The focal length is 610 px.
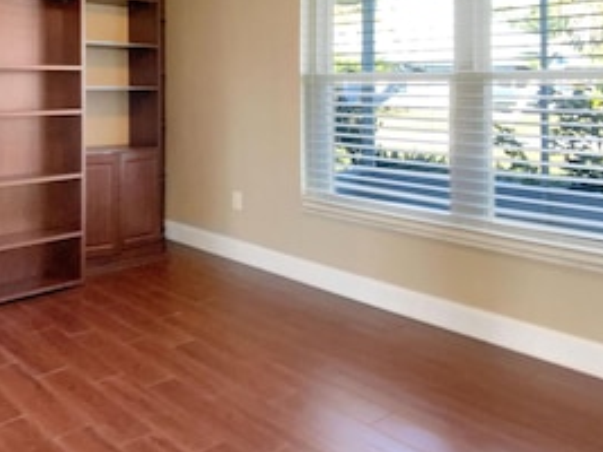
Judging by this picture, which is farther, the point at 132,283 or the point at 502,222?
the point at 132,283

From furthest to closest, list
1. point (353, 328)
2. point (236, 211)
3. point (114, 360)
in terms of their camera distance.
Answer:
point (236, 211)
point (353, 328)
point (114, 360)

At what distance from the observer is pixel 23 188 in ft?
11.7

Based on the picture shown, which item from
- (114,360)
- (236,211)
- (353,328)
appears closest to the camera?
(114,360)

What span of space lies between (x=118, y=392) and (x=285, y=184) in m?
1.85

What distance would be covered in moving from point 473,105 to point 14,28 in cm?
262

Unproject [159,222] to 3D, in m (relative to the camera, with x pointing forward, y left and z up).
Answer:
(4.33, 1.04, 0.03)

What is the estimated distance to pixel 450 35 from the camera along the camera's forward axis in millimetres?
3169

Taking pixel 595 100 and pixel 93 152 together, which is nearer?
pixel 595 100

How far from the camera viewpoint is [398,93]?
342cm

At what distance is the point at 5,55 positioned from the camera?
3.33 metres

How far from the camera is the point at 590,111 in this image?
9.37ft

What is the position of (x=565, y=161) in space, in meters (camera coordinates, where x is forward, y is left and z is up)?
(2.96, -1.11, 0.31)

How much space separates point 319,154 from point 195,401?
181 cm

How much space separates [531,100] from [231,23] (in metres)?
1.97

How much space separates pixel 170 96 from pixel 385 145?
1833 mm

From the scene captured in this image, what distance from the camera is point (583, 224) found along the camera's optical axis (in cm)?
297

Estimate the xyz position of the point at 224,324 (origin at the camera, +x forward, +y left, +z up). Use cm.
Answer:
(323, 42, -48)

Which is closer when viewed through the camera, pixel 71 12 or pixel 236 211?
pixel 71 12

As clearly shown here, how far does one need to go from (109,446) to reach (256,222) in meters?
2.21

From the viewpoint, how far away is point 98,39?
3.99 m

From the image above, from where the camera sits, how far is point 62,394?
7.93 feet

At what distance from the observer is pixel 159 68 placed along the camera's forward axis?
411 centimetres
